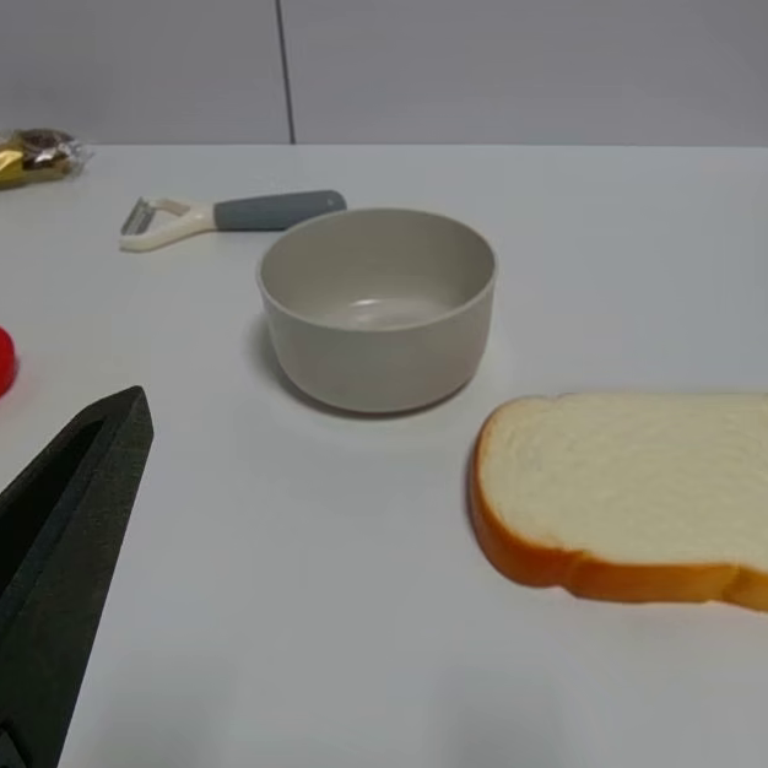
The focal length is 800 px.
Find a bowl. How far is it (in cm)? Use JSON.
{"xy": [378, 306], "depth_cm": 44.1}
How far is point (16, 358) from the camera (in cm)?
42.6
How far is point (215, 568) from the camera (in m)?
0.32
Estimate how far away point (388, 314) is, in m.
0.44
